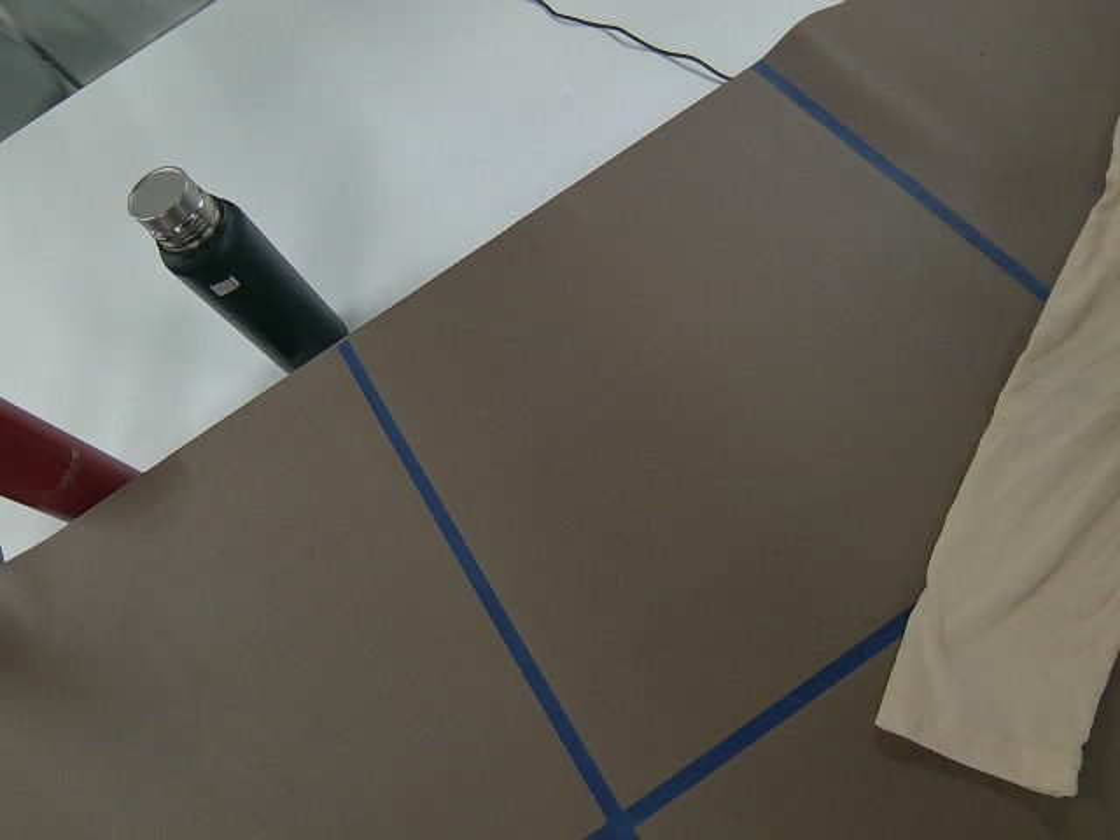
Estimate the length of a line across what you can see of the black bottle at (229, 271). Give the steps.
Physical size ≈ 6.6 cm
Endpoints: (203, 298), (263, 237)
Size in the image = √((263 − 203)² + (298 − 237)²) = 86 px
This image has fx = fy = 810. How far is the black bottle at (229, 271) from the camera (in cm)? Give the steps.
Distance = focal length × physical size / size in the image = 810 × 6.6 / 86 = 62.2 cm
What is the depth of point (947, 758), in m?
0.42
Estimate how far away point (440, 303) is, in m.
0.63
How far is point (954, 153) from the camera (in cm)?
57.6
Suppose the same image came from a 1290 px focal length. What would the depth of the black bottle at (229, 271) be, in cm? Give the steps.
Distance = focal length × physical size / size in the image = 1290 × 6.6 / 86 = 99.0 cm
